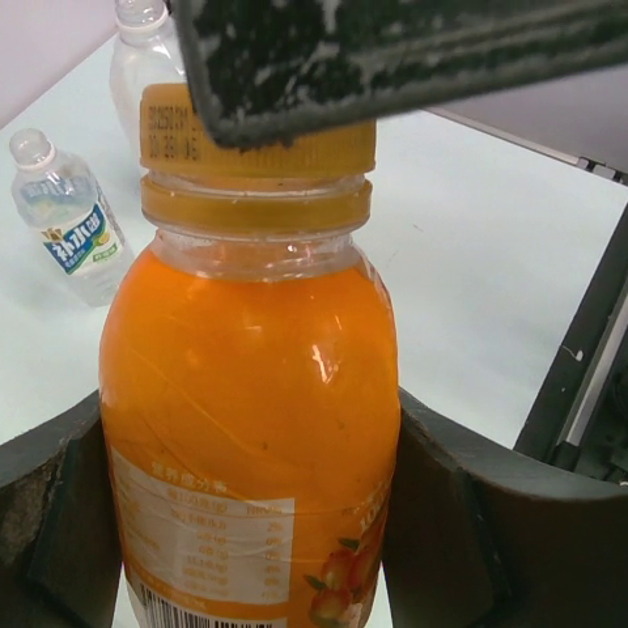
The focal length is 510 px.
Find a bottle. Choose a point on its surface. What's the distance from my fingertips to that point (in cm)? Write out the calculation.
Where the fingertips would meet: pixel (253, 378), depth ≈ 14.9 cm
Bottle: pixel (250, 408), depth ≈ 8.2 cm
Ahead = object depth - fingertip depth = 8.2 - 14.9 = -6.7 cm
Right of the fingertips ≈ 0.0 cm
Down from the fingertips ≈ -0.3 cm
Distance = √(ahead² + right² + down²) = √((-6.7)² + 0.0² + (-0.3)²) = 6.7 cm
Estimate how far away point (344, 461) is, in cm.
8.7
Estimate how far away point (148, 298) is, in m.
0.088
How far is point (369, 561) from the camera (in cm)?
10.3
